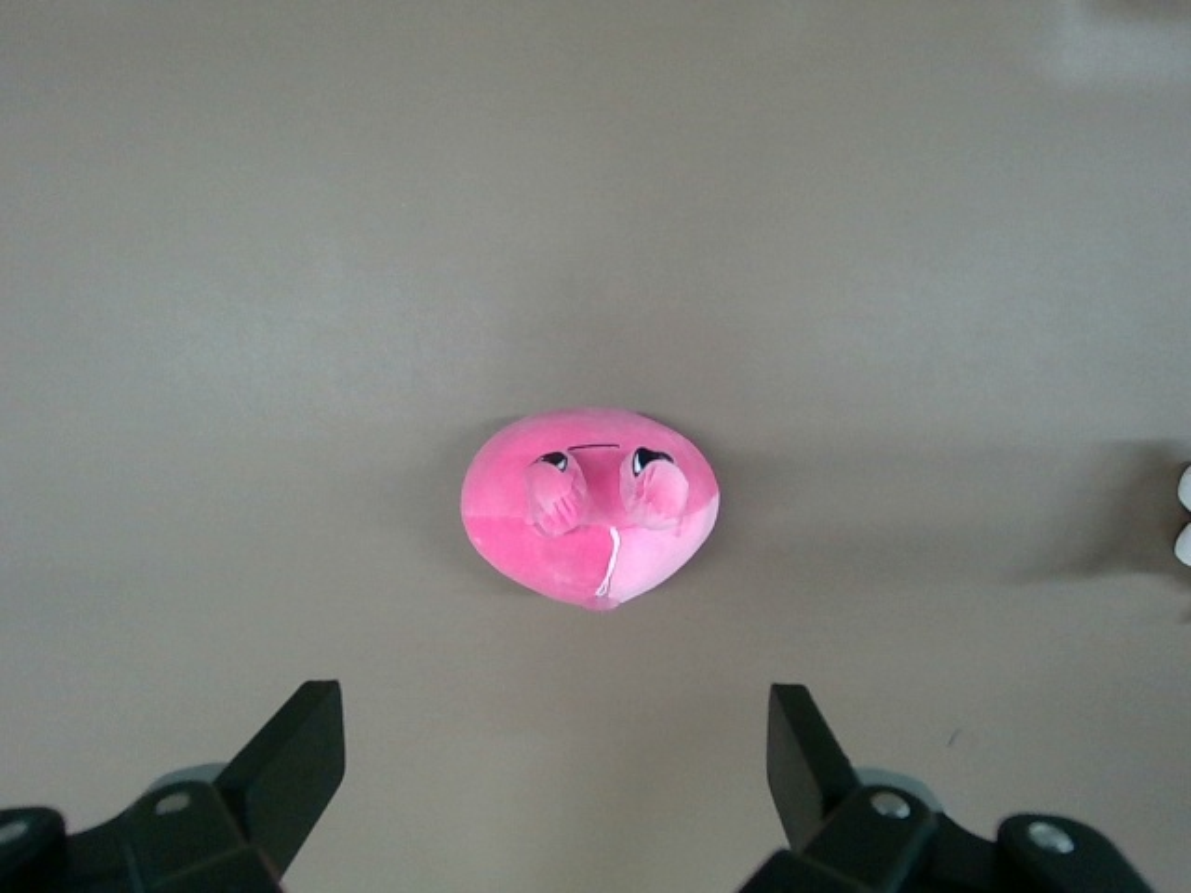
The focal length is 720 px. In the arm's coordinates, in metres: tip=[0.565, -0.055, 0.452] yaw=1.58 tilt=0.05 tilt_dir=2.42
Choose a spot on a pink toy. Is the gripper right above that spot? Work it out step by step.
Pink toy: at (588, 503)
Where the gripper would land: (570, 535)
Error right in the picture ≈ 0.011 m
Error up in the picture ≈ 0.016 m
Picture right, in the arm's axes = (cos(yaw), sin(yaw)) = (cos(1.58), sin(1.58)) = (-0.009, 1.000)
Picture up, in the arm's axes = (-sin(yaw), cos(yaw)) = (-1.000, -0.009)
Move = error right × picture right + error up × picture up = 0.011 × (-0.009, 1.000) + 0.016 × (-1.000, -0.009) = (-0.016, 0.011) m
New position = tip + move = (0.565, -0.055) + (-0.016, 0.011) = (0.549, -0.044) m
Length of the move = √((-0.016)² + 0.011²) = 0.019 m
Lined up (within 0.02 m)? 0.019 < 0.02, so yes
